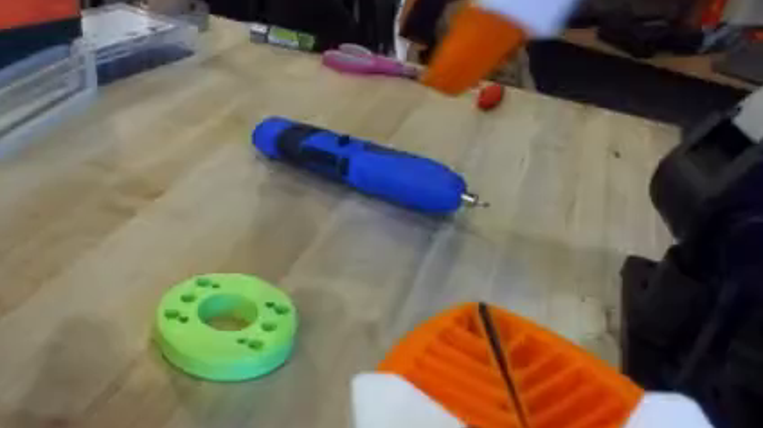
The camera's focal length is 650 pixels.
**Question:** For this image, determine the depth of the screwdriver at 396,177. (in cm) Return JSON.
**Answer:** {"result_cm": 56.1}

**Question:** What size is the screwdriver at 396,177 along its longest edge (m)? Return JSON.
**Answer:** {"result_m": 0.229}

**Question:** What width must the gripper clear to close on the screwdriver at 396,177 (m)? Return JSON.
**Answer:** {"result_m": 0.042}

